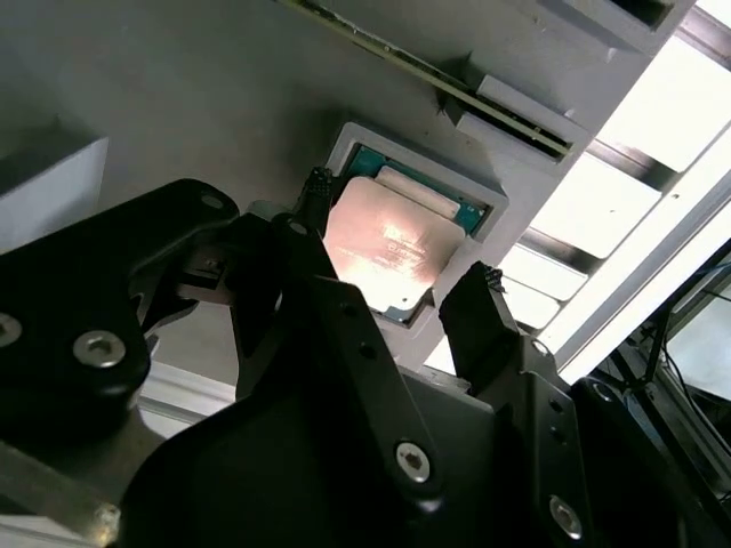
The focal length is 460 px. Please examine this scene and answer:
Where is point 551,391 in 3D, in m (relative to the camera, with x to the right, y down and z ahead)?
(0.040, 0.025, 0.096)

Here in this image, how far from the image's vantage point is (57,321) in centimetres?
6.3

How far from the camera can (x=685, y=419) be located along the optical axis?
39.14 inches

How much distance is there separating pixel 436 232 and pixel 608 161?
6.7 cm

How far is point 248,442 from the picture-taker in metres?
0.063

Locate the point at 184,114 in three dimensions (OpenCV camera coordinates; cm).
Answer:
(-5.6, -4.9, 14.2)

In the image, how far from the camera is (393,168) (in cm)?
13.8

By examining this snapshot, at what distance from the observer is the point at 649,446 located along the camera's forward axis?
96mm

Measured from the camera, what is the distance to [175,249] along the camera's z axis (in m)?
0.088

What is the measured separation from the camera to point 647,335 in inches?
46.97

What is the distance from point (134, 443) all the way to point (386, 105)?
0.114m

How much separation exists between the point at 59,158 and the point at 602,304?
7.99 inches

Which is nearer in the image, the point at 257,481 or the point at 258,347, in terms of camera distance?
the point at 257,481

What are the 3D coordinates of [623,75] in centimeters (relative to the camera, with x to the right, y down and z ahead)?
(7.7, -5.8, 13.4)

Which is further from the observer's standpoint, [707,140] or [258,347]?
[707,140]

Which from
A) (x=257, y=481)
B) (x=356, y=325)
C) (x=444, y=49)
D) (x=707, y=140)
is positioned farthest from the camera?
(x=707, y=140)

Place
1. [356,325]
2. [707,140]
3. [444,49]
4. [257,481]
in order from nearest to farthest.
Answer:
1. [257,481]
2. [356,325]
3. [444,49]
4. [707,140]

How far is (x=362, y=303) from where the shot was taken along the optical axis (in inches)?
3.64

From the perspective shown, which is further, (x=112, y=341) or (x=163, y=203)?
(x=163, y=203)

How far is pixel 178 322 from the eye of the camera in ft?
0.615

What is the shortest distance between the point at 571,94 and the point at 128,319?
13.4 centimetres

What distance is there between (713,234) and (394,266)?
124mm

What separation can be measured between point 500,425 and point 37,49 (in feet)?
0.530
